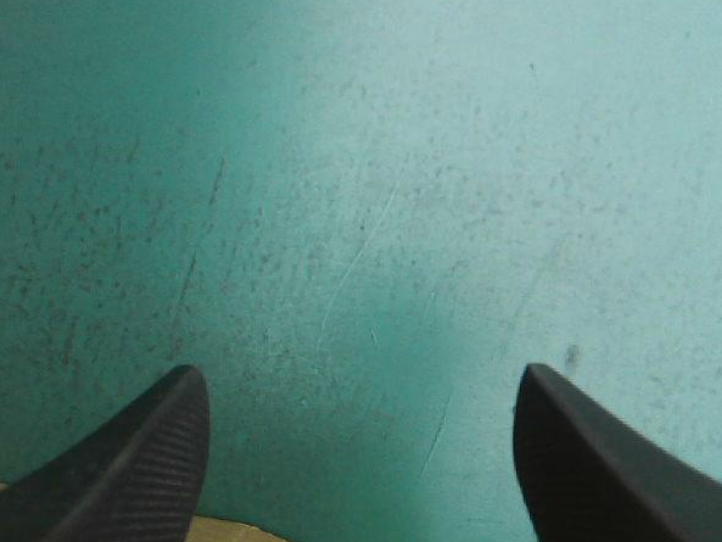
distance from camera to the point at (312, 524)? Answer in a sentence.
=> The distance from the camera to the point at (312, 524) is 299 mm.
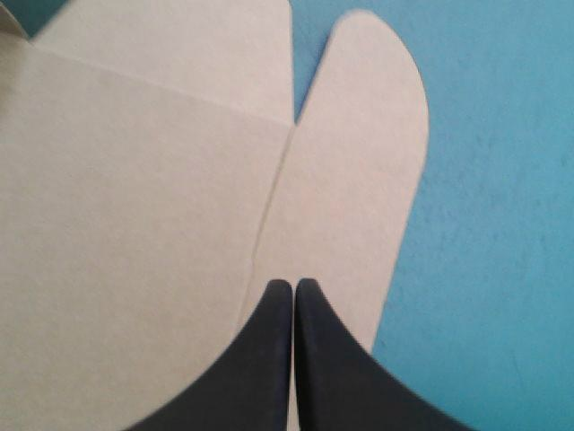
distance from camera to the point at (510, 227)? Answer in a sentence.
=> The distance from the camera to the point at (510, 227) is 337 mm.
